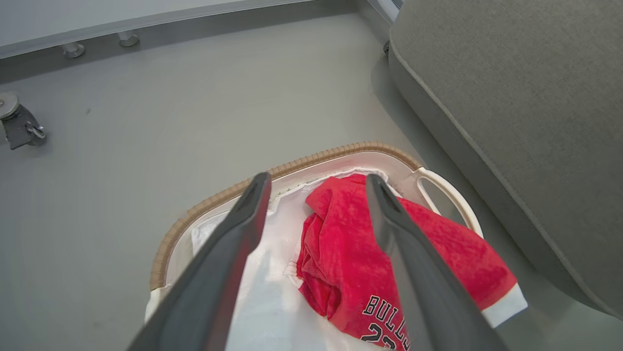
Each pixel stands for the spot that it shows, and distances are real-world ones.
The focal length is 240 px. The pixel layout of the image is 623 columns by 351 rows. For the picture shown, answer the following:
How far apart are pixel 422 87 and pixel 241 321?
1.373 ft

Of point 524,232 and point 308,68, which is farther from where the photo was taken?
point 308,68

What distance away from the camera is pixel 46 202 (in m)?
0.329

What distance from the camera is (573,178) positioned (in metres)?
0.252

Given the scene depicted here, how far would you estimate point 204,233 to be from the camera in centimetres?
21.9

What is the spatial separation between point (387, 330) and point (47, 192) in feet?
1.654

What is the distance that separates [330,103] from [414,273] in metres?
0.453

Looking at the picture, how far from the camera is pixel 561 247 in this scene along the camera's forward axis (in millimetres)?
289

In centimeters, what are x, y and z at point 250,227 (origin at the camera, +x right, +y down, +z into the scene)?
(-2.0, 2.0, 7.8)

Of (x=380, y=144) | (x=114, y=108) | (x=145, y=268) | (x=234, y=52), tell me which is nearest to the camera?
(x=380, y=144)

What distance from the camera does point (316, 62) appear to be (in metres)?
0.531

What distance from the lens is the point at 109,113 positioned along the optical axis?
40.3cm

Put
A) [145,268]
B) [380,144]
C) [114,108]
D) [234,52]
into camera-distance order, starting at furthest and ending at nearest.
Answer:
[234,52]
[114,108]
[145,268]
[380,144]

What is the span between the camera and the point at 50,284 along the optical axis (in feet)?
0.953

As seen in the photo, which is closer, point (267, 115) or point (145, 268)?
point (145, 268)

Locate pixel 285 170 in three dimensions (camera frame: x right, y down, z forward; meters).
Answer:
(-0.027, 0.003, 0.247)

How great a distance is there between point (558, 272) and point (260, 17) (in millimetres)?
737

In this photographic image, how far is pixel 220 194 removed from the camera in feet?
0.733

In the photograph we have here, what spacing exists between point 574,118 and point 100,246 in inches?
23.56

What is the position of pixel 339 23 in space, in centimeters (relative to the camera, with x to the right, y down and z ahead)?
(7.3, -37.1, 60.4)

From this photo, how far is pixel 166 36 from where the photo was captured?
1.624 ft

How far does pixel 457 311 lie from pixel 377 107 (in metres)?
0.489

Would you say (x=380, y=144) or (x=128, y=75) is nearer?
(x=380, y=144)
